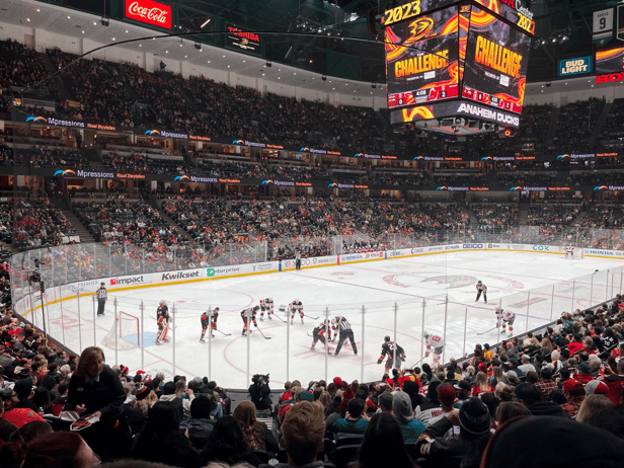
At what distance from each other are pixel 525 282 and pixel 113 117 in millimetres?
29710

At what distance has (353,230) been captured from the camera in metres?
39.4

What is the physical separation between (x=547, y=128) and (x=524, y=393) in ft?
188

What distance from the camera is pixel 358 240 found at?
114ft

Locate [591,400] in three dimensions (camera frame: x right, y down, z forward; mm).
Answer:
(1713, 1022, 2850)

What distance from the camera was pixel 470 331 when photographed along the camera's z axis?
14747 mm

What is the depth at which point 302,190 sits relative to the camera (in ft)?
167

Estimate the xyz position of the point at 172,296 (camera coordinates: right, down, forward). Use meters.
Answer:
(-6.31, 2.82, 20.92)

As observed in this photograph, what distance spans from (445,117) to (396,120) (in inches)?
112

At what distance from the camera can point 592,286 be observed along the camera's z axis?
55.7 feet

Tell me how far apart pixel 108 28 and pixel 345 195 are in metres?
29.1

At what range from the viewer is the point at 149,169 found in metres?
34.5

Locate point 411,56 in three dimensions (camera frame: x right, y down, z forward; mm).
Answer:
(4568, -8142, 21156)

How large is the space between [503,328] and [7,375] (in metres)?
13.1

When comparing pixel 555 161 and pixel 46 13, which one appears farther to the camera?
pixel 555 161

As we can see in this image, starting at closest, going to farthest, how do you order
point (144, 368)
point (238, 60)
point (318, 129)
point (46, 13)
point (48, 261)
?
point (144, 368) < point (48, 261) < point (46, 13) < point (238, 60) < point (318, 129)

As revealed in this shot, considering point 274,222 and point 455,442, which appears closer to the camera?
point 455,442

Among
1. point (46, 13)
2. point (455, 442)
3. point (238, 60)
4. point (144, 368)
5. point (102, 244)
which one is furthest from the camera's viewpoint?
point (238, 60)

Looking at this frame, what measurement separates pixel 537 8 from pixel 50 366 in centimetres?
4706

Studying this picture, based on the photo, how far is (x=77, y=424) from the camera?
3466 mm

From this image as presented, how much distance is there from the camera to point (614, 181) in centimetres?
4611

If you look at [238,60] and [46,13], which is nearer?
[46,13]

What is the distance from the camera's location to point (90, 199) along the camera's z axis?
3158 centimetres
